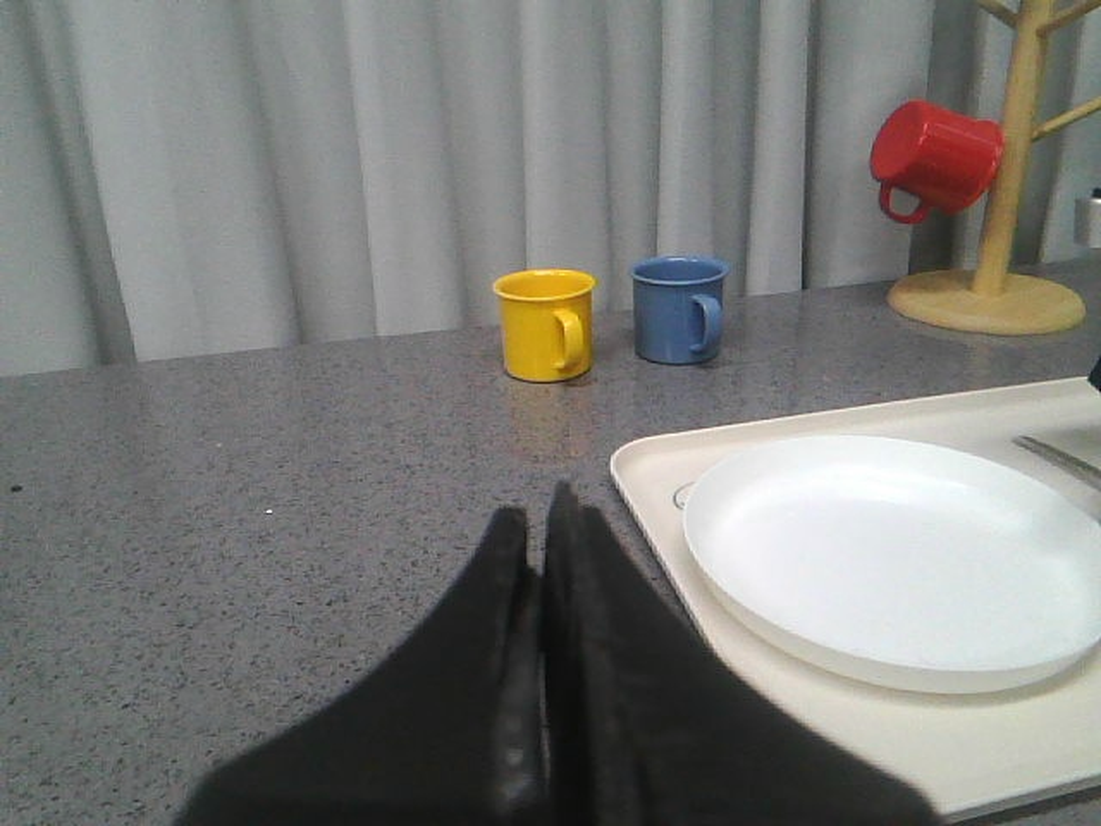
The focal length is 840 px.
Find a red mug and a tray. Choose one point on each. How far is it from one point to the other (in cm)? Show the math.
Red mug: at (934, 154), depth ≈ 65.9 cm
Tray: at (981, 752), depth ≈ 29.6 cm
Offset across the image ≈ 33.6 cm
Depth offset = 65.9 − 29.6 = 36.3 cm
Total distance = √(offset across the image² + depth offset²) = √(33.6² + 36.3²) = 49.5 cm
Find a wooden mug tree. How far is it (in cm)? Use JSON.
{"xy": [991, 300], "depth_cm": 72.6}
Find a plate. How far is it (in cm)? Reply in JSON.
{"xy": [916, 567], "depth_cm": 39.5}
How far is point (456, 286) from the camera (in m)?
0.752
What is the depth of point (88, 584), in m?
0.418
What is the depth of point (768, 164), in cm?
77.0
